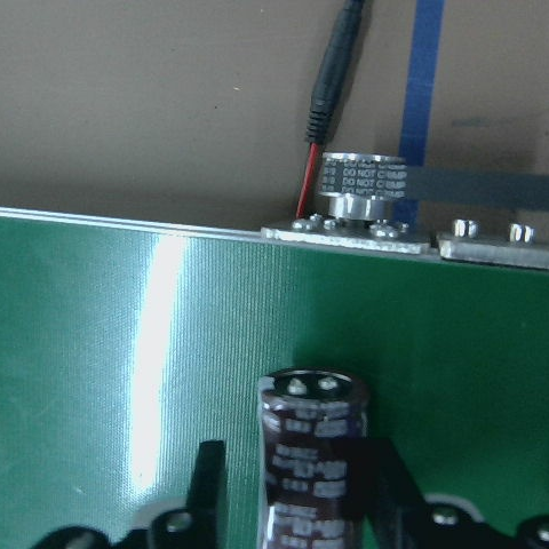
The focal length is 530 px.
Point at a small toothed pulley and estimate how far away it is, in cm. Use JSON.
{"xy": [361, 189], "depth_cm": 16.9}
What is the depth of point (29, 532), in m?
0.20
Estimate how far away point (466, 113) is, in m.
0.20
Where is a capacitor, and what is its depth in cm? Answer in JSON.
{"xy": [312, 458], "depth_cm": 13.4}
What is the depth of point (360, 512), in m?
0.11
